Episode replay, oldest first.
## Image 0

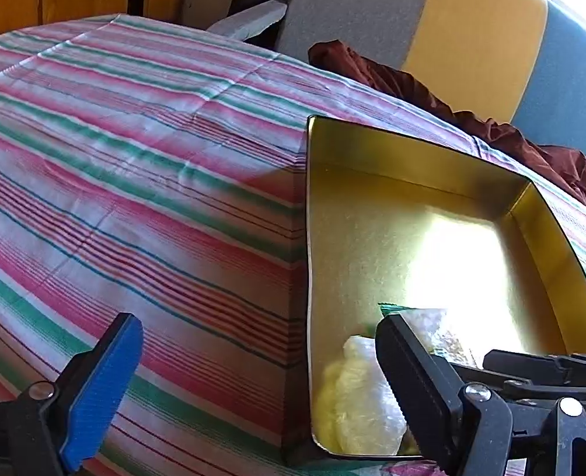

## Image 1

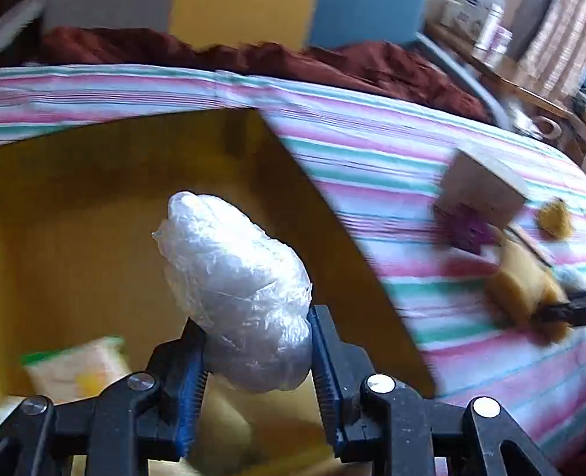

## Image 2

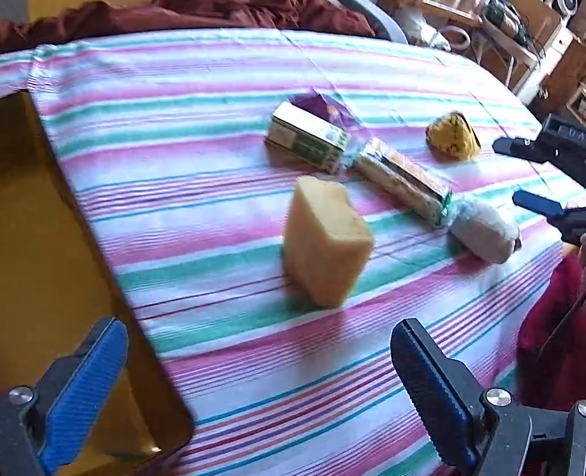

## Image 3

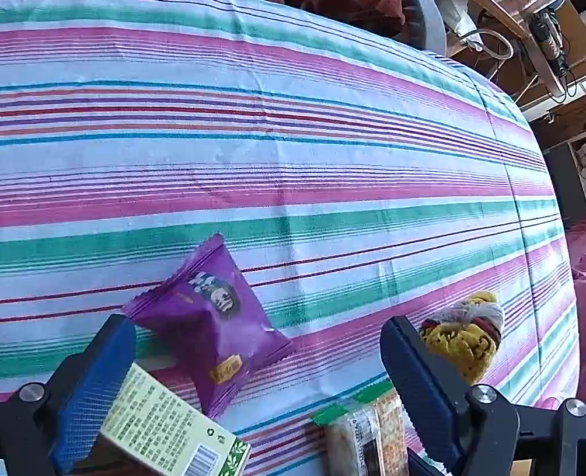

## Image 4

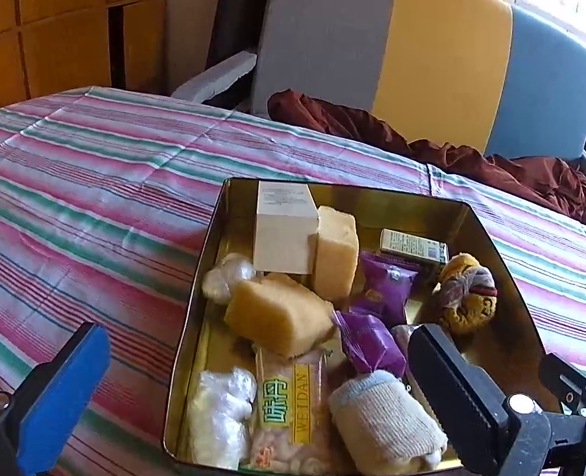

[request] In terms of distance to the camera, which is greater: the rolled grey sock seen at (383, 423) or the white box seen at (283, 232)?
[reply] the white box
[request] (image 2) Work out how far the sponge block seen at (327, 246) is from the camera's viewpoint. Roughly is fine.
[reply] 20cm
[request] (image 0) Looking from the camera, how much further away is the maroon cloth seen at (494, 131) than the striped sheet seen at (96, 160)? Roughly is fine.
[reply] 25cm
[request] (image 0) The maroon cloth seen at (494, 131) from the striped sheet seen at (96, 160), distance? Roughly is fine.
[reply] 59cm
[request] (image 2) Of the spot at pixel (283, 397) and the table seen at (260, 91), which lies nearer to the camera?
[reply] the spot at pixel (283, 397)
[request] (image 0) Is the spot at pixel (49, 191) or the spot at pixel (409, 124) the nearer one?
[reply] the spot at pixel (49, 191)
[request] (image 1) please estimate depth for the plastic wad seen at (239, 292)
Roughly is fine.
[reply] 10cm
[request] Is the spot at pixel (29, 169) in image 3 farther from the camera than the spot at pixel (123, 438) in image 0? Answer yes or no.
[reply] no
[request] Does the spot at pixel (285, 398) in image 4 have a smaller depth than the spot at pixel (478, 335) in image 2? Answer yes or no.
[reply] yes
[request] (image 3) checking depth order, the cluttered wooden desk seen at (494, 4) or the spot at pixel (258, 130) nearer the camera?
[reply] the spot at pixel (258, 130)
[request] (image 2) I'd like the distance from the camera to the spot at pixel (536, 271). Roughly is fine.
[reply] 34cm
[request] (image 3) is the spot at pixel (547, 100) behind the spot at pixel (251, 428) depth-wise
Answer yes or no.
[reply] yes
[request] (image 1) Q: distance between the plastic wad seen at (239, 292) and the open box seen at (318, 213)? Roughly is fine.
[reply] 17cm
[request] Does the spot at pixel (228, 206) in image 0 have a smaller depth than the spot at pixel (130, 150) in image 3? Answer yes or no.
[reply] no
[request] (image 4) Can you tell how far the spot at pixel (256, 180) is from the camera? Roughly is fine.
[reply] 36cm
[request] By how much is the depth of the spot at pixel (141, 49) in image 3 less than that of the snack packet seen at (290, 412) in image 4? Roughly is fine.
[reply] 4cm
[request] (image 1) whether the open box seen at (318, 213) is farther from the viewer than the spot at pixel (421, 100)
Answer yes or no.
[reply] no
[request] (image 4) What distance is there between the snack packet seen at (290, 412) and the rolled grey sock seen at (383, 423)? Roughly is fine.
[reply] 6cm
